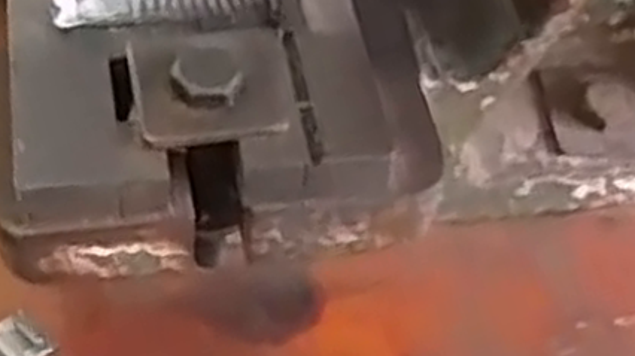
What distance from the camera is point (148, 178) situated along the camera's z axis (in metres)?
0.297

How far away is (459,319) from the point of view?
1.282 feet

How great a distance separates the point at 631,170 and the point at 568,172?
0.076 ft

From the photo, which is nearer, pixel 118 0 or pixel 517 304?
pixel 118 0

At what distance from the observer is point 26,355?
36.3 centimetres

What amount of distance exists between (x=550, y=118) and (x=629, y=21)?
58 mm

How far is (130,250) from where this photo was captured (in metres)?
0.314

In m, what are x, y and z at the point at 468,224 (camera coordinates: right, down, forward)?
(0.055, 0.017, 0.421)

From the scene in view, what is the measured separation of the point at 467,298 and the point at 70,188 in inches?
6.34

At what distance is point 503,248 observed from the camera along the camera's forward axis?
41.4 cm

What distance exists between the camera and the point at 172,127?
0.302 meters

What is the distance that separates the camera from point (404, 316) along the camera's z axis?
1.269 ft

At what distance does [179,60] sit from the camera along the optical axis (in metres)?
0.310

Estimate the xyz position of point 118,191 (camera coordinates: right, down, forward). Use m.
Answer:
(-0.053, 0.004, 0.298)

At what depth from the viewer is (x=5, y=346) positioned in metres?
0.364

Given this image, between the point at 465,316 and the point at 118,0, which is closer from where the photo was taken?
the point at 118,0

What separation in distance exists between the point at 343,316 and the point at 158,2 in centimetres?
12.6

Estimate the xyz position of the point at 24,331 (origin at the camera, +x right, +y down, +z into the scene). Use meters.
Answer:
(-0.098, 0.051, 0.368)

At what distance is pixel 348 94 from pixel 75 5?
84 millimetres

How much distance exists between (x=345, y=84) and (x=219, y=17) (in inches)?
1.67
